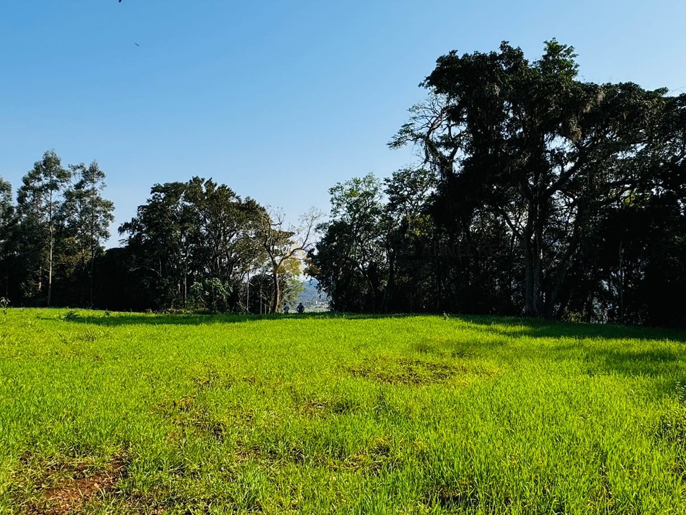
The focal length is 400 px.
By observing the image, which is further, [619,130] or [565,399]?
[619,130]

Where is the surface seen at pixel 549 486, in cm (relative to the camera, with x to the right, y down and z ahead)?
(144, 159, 264)

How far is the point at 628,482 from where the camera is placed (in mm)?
2570

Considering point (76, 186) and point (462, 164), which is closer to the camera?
point (462, 164)

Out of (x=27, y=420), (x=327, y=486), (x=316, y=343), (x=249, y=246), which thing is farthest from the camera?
(x=249, y=246)

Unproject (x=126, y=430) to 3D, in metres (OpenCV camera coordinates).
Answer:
(-1.97, 1.58, 3.88)

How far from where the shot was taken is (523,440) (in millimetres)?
3349

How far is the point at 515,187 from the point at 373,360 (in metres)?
15.1

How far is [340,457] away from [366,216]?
26.0 m

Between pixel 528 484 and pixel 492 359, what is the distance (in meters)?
4.78

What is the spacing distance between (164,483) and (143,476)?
0.66 feet

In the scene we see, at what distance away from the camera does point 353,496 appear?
266 centimetres

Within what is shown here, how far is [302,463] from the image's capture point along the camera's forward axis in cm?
320

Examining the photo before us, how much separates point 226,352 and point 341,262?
2352 cm

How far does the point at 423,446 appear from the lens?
11.0ft

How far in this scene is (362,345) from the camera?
8.72 metres

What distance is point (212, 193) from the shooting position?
1386 inches

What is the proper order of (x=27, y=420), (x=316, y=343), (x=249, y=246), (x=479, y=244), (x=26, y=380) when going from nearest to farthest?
(x=27, y=420) → (x=26, y=380) → (x=316, y=343) → (x=479, y=244) → (x=249, y=246)

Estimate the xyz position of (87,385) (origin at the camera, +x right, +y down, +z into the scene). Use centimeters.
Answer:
(-317, 161, 536)

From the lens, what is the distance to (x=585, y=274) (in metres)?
20.0

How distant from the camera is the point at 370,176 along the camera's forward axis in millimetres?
28360

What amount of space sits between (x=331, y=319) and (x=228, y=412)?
36.0ft

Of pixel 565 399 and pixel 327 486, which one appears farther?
pixel 565 399
